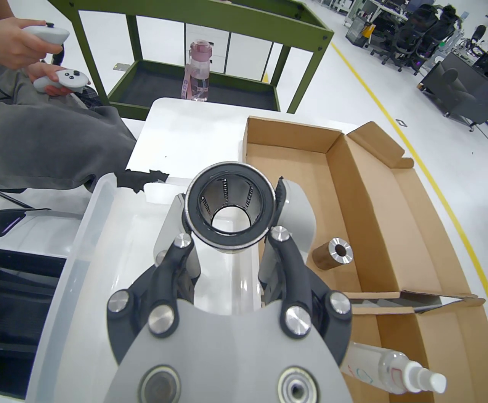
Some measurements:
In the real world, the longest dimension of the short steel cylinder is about 2.4 inches.
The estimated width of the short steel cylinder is 1.5 inches.
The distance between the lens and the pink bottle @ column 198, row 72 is 26.9 inches.
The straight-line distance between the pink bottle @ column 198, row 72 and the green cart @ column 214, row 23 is 11.1 inches.
